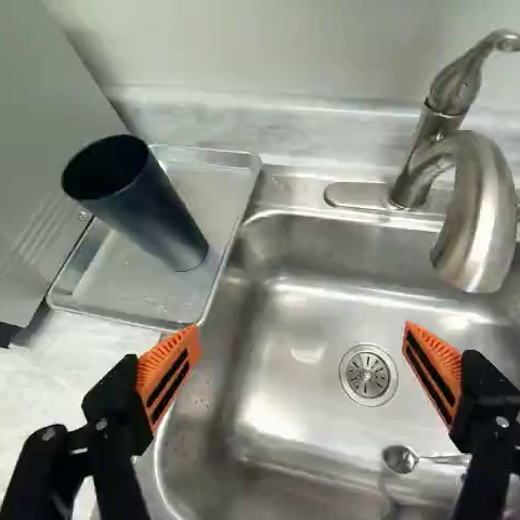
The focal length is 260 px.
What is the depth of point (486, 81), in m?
0.344
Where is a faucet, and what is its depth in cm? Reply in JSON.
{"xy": [479, 211], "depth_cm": 17.0}
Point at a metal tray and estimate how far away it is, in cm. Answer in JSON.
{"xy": [121, 284], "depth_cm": 37.9}
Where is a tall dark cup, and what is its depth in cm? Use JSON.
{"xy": [159, 211], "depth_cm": 27.7}
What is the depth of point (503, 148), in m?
0.394
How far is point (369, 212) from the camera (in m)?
0.414
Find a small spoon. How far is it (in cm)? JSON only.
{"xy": [400, 459], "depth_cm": 44.7}
